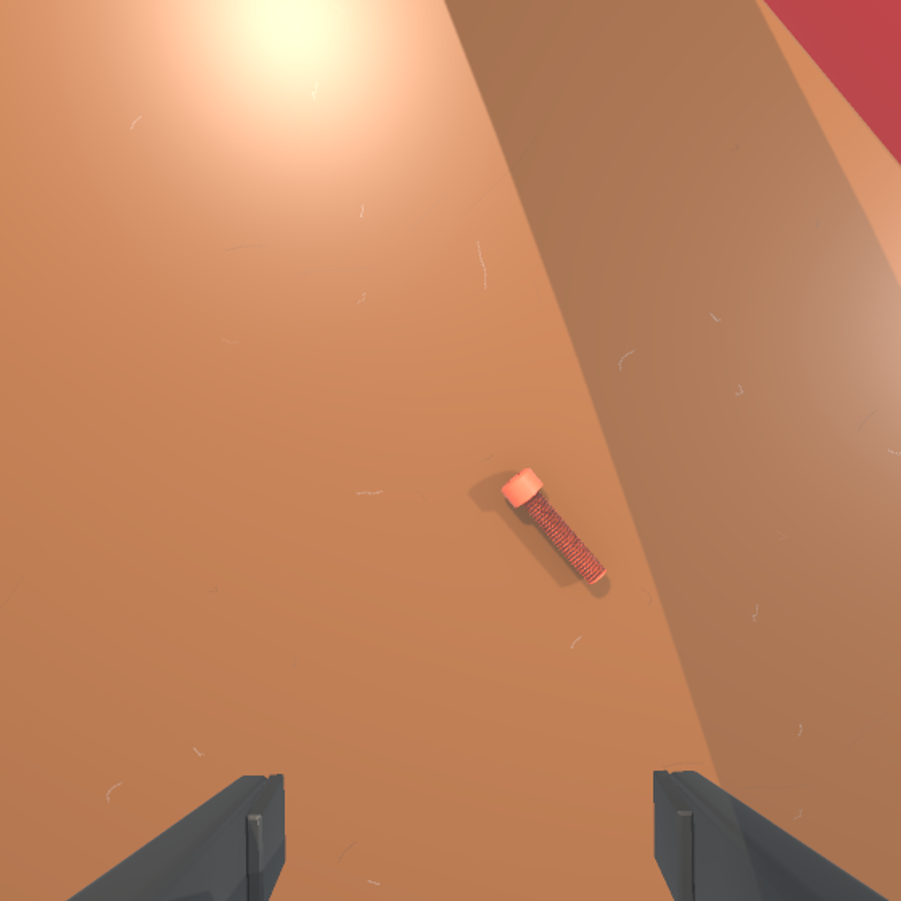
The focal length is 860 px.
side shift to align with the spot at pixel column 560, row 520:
right by 32 millimeters
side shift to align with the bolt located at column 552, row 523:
right by 29 millimeters
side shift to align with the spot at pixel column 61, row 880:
left by 142 millimeters
